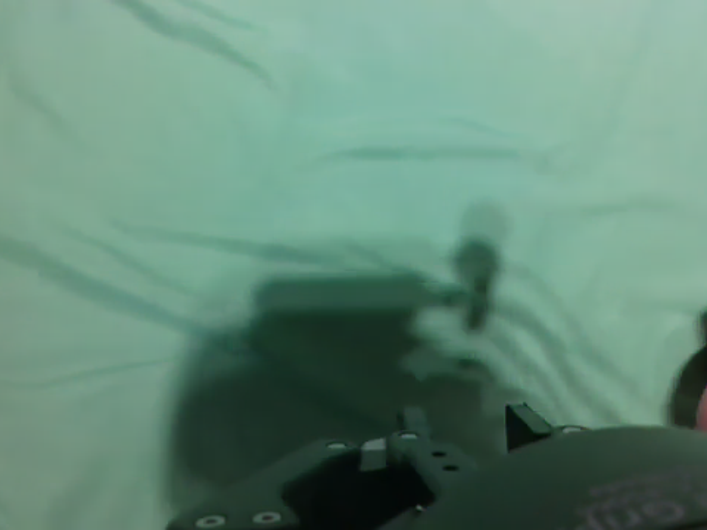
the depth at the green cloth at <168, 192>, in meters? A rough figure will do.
0.40m
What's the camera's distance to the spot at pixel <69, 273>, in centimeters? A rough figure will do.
40cm
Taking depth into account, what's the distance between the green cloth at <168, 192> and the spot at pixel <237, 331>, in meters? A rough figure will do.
0.09m
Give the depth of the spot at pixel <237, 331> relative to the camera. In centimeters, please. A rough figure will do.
41cm
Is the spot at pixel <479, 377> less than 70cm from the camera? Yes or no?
yes
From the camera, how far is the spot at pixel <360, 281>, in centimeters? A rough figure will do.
41cm
